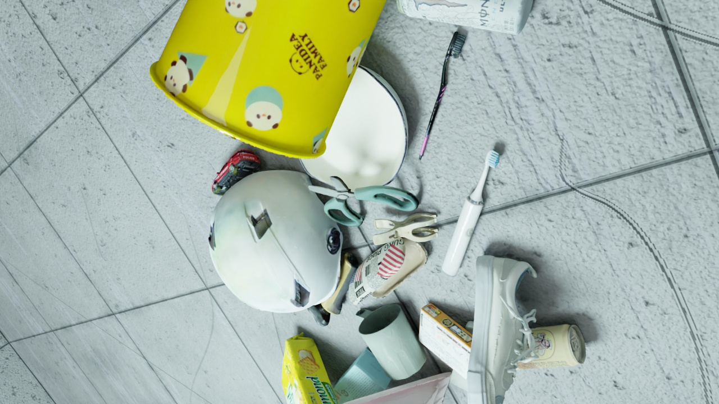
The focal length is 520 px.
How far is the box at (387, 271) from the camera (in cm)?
83.5
